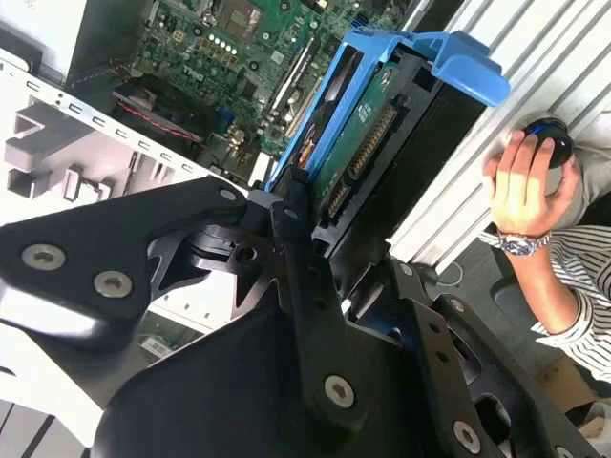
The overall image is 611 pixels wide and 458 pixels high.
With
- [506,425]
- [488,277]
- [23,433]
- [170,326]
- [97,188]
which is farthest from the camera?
[170,326]

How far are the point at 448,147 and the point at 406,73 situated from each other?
24 millimetres

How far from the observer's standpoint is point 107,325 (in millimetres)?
62

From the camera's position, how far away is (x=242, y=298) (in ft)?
0.352

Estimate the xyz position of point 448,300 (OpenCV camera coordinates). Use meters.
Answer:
(0.046, 0.023, 0.119)

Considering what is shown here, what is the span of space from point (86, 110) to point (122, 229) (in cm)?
32.0

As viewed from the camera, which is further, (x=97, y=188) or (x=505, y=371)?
(x=97, y=188)

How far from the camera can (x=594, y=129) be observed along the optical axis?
73.3 centimetres

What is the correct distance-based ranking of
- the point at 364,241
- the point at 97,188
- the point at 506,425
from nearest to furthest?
the point at 506,425, the point at 364,241, the point at 97,188

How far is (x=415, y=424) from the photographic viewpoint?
0.072m

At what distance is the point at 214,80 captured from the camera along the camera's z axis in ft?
1.541

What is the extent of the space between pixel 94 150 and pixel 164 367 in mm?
561

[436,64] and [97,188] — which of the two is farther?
[97,188]

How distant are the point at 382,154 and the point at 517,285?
69.5cm

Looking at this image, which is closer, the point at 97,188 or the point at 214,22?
the point at 214,22

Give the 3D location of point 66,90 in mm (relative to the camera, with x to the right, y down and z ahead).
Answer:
(-218, -126, 343)

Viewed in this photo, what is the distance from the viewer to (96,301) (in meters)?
0.063

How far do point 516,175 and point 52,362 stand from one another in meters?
0.522

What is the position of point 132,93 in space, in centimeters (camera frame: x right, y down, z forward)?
(-16.8, -13.2, 36.9)

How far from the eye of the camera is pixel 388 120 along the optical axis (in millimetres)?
111

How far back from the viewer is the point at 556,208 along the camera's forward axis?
50.2cm

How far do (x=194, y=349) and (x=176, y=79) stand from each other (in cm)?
47.4

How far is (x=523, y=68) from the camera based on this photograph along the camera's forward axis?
468mm
